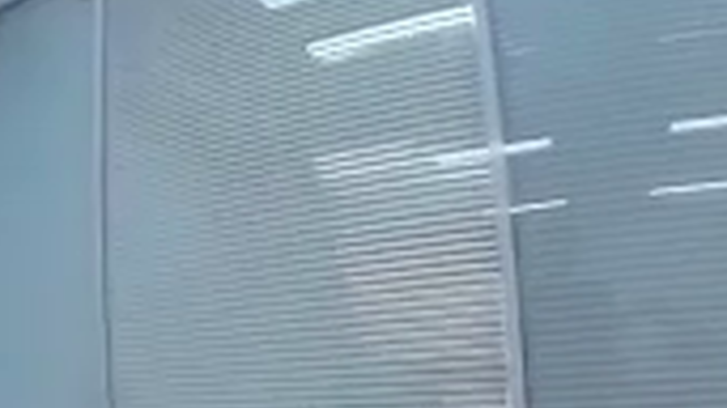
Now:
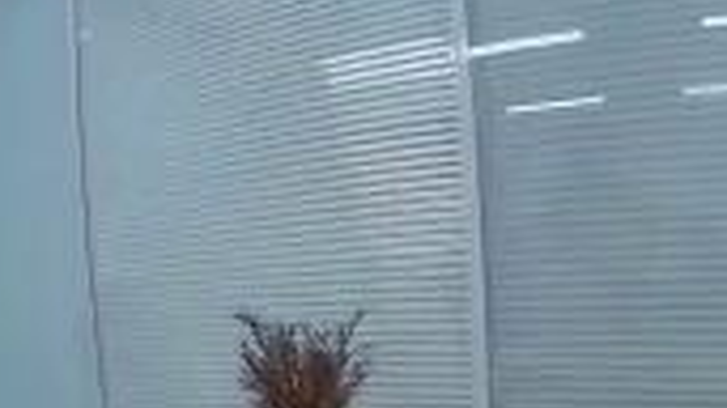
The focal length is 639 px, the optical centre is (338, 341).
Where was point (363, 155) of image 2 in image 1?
[397, 256]
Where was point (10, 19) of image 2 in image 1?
[26, 111]
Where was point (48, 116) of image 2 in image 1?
[65, 210]
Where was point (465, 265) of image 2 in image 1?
[494, 359]
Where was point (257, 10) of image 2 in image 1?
[288, 114]
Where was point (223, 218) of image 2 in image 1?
[251, 317]
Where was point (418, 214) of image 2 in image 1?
[453, 314]
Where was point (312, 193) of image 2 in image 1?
[345, 293]
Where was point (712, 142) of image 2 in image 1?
out of view
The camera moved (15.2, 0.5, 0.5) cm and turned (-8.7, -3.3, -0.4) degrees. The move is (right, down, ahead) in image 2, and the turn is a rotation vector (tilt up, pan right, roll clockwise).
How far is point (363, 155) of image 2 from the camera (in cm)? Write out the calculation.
In image 1: (397, 256)
Lens distortion: small
Corrected for the turn = (397, 256) rotated by (8.7, 3.3, 0.4) degrees = (438, 154)
Disparity in x = 438 − 363 = 75 px
Pixels from centre = 438 − 338 = 100 px
Depth = (focal length × move right − pixels from centre × move ahead) / disparity = (639 × 15.2 − 100 × 0.5) / 75 = (9712.8 − 50) / 75 = 9662.8 / 75 = 128.8 cm
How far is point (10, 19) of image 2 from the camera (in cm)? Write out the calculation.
In image 1: (26, 111)
Lens distortion: too large to triangulate
Estimated depth ≈ 170.7 cm
